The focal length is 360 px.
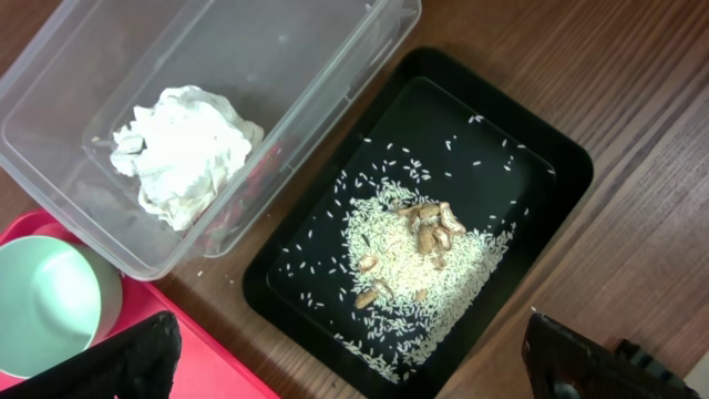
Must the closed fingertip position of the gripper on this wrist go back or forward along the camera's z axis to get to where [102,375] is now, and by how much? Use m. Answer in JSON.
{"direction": "back", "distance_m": 0.028}

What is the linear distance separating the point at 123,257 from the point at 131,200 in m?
0.107

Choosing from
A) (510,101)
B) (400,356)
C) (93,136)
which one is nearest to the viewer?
(510,101)

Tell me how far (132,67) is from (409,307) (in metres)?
0.352

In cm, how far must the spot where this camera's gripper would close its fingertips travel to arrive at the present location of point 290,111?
18.0

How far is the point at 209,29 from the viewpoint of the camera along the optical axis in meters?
0.353

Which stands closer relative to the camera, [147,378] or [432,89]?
[147,378]

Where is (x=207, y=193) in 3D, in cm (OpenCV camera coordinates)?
(-12.7, -0.5, 31.9)

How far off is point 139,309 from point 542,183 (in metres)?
0.397

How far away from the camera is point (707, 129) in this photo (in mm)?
324

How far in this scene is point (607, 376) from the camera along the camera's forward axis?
65 mm

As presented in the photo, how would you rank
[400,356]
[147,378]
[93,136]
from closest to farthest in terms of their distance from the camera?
[147,378] < [400,356] < [93,136]

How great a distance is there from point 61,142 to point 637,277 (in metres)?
0.532

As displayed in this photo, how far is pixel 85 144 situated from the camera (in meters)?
0.346

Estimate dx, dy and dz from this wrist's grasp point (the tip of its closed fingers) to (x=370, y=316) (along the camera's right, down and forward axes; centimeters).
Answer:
(1.8, 7.3, 23.4)

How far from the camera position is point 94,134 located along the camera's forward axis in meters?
0.348

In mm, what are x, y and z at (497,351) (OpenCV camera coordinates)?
(133, 139, 324)

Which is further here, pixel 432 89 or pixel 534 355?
pixel 432 89

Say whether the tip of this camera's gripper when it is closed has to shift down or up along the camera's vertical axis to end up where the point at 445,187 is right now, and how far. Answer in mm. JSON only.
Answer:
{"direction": "up", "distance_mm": 45}

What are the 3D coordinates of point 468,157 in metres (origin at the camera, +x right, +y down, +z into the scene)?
(0.108, -0.038, 0.332)

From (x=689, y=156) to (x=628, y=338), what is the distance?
0.173 meters

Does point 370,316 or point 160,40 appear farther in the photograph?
point 160,40

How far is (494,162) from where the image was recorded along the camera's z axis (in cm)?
33.0

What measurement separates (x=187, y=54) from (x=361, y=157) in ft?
0.659

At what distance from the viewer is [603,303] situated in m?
0.321

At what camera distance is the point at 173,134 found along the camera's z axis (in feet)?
1.021

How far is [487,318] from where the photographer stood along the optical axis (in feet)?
1.001
